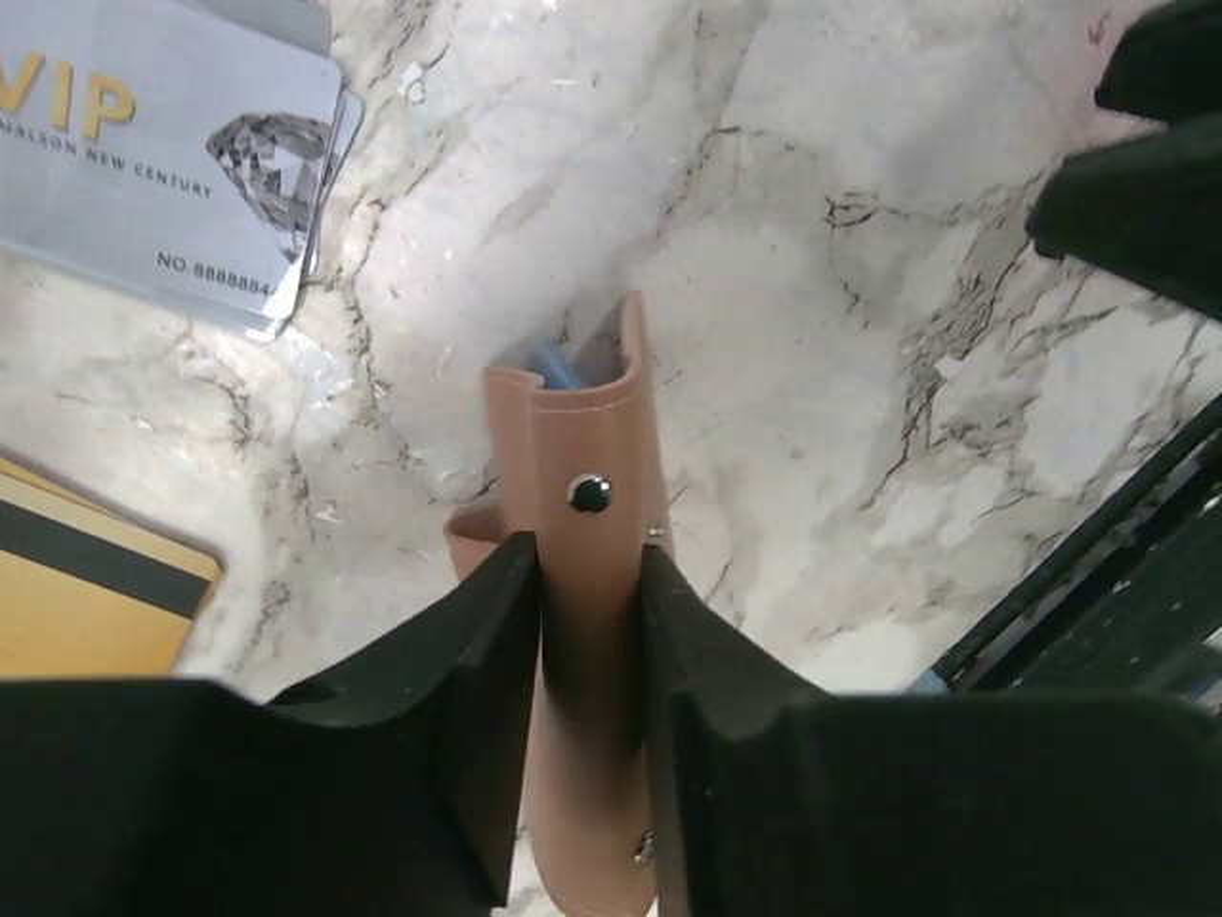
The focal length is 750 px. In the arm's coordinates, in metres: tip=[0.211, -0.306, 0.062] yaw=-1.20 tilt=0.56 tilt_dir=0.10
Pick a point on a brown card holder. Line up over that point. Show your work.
Brown card holder: at (583, 486)
Where the gripper would land: (584, 561)
Offset right in the image ≈ -0.002 m
Offset up in the image ≈ 0.024 m
Image right, in the arm's axes = (cos(yaw), sin(yaw)) = (cos(-1.20), sin(-1.20)) = (0.362, -0.932)
Image up, in the arm's axes = (-sin(yaw), cos(yaw)) = (0.932, 0.362)
Move = offset right × image right + offset up × image up = -0.002 × (0.362, -0.932) + 0.024 × (0.932, 0.362) = (0.022, 0.011) m
Goal = tip + move = (0.211, -0.306) + (0.022, 0.011) = (0.233, -0.295) m
Length of the move = √(0.022² + 0.011²) = 0.025 m
Lined up before moving (within 0.02 m)? 0.025 ≥ 0.02, so no
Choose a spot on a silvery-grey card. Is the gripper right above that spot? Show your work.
Silvery-grey card: at (167, 132)
Where the gripper would land: (584, 561)
Offset right in the image ≈ -0.078 m
Offset up in the image ≈ 0.082 m
Image right, in the arm's axes = (cos(yaw), sin(yaw)) = (cos(-1.20), sin(-1.20)) = (0.362, -0.932)
Image up, in the arm's axes = (-sin(yaw), cos(yaw)) = (0.932, 0.362)
Move = offset right × image right + offset up × image up = -0.078 × (0.362, -0.932) + 0.082 × (0.932, 0.362) = (0.048, 0.102) m
Goal = tip + move = (0.211, -0.306) + (0.048, 0.102) = (0.259, -0.204) m
Length of the move = √(0.048² + 0.102²) = 0.113 m
Lined up (within 0.02 m)? 0.113 ≥ 0.02, so no
